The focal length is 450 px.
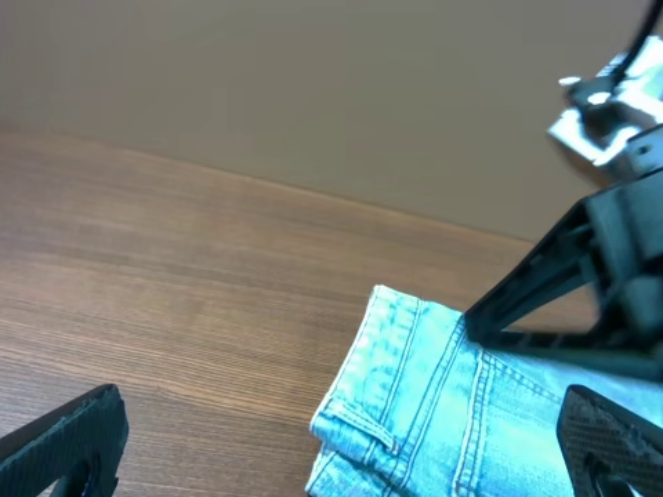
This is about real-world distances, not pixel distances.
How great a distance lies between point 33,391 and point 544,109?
0.561m

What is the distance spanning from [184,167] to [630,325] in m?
0.548

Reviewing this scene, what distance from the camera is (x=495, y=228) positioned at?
61.8 centimetres

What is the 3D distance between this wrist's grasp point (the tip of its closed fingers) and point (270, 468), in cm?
19.8

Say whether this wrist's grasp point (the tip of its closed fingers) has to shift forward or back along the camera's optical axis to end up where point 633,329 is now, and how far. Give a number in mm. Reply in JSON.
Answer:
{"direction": "forward", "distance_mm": 42}

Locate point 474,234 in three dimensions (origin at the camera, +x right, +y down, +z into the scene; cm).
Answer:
(19.8, -2.0, 61.3)

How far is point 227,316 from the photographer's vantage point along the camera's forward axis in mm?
369

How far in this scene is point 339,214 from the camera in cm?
57.0

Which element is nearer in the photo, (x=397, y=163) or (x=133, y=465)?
(x=133, y=465)

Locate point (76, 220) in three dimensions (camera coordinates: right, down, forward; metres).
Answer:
(-0.244, -0.027, 0.435)

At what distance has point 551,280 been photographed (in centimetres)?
18.8

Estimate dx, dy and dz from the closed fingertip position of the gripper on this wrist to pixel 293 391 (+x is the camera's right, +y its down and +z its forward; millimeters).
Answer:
(-29, 67, 222)

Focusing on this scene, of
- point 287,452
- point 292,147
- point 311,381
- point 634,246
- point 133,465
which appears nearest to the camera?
point 634,246

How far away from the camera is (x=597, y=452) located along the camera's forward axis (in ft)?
0.262

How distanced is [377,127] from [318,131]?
7.5cm

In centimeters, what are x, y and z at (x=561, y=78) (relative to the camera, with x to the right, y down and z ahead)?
(26.5, -19.6, 50.4)

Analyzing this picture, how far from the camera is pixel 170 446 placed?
0.263 metres

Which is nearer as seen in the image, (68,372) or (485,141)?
(68,372)

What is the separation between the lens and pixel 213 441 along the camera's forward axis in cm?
27.1

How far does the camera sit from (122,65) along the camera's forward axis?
541mm

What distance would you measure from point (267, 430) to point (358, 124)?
38.9 cm

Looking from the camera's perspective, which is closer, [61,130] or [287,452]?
[287,452]

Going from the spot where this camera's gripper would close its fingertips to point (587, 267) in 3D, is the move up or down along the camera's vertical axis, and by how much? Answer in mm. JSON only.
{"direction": "up", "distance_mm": 27}

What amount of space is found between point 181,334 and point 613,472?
0.310 meters

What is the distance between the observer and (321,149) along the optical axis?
578 millimetres

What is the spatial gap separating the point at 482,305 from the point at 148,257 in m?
0.315

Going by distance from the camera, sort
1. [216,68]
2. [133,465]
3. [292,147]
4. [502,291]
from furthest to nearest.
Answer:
1. [292,147]
2. [216,68]
3. [133,465]
4. [502,291]
